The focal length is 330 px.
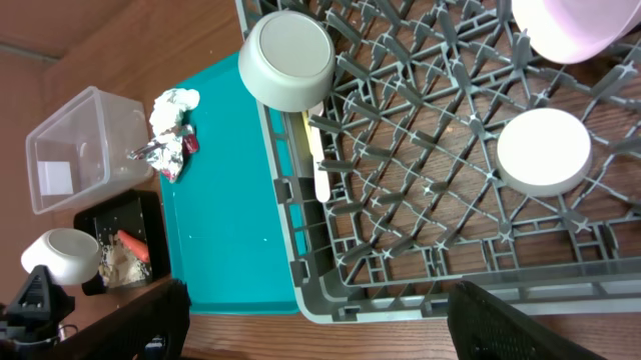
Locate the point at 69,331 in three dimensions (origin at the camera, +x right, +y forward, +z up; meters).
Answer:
(-0.638, 0.828, -0.395)

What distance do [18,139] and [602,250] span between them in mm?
1220

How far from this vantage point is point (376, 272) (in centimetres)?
40.8

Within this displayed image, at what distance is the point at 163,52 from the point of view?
64.1 cm

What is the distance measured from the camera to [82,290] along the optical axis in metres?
0.80

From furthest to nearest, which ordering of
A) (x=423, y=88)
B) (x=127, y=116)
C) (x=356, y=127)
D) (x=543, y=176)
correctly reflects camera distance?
(x=127, y=116)
(x=356, y=127)
(x=423, y=88)
(x=543, y=176)

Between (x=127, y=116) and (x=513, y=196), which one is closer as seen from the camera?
(x=513, y=196)

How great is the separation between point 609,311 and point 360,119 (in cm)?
29.5

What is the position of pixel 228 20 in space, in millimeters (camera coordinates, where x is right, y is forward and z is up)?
(-152, 552, 270)

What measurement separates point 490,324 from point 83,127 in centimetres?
86.6

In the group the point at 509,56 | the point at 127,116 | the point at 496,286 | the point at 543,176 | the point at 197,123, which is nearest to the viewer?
the point at 543,176

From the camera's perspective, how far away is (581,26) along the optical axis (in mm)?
250

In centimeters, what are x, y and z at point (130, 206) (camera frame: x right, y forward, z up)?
(-39.9, 68.9, -6.0)

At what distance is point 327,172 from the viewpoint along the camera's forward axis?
1.342 feet

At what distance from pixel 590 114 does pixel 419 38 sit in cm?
18.8

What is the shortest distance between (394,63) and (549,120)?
7.93 inches

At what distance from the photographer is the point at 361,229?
421 millimetres

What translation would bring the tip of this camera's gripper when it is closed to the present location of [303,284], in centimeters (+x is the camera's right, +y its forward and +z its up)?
(-1.5, 27.3, -8.5)

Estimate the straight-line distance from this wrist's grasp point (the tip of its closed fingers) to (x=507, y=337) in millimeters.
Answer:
49

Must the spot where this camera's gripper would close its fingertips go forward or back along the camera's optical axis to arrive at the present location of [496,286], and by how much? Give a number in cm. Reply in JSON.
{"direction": "forward", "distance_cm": 21.1}

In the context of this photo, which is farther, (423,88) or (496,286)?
(423,88)

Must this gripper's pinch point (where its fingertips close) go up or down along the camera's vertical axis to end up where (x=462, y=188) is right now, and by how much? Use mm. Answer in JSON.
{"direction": "up", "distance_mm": 24}

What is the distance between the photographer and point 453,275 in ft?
1.18

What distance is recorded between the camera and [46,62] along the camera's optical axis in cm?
92.7

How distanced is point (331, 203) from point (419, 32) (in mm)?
231

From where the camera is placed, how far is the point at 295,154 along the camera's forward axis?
0.42 m
